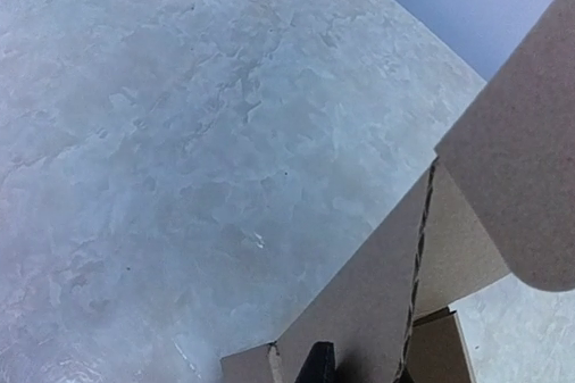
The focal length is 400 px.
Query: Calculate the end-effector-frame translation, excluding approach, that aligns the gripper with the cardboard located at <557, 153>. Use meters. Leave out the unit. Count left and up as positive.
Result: [-0.031, 0.062]
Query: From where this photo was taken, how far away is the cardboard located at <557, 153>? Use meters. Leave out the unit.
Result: 0.057
